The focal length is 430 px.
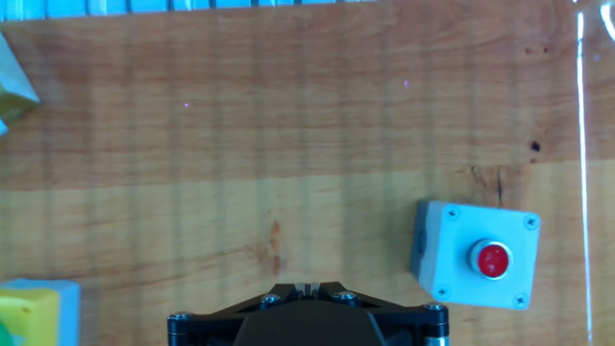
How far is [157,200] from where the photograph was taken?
41.2cm

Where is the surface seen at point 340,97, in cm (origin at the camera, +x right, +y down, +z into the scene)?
(2.8, -7.8, 41.2)

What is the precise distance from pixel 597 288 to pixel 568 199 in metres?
0.09

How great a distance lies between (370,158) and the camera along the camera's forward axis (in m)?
0.41

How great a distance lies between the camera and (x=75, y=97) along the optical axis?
411 mm

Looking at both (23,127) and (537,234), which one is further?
(23,127)

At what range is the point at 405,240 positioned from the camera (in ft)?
1.36

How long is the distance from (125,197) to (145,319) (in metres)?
0.12

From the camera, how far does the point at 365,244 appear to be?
1.356ft

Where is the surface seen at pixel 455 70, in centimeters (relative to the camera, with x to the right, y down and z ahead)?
(13.7, -10.3, 41.2)

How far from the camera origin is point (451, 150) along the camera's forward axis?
41.3 centimetres

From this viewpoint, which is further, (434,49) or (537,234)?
(434,49)

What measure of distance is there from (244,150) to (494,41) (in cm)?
25.8

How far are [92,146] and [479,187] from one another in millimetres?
367

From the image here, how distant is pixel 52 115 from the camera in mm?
410

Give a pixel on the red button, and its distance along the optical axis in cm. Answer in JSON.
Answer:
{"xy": [494, 260], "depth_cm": 31.7}

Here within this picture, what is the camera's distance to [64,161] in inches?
16.16
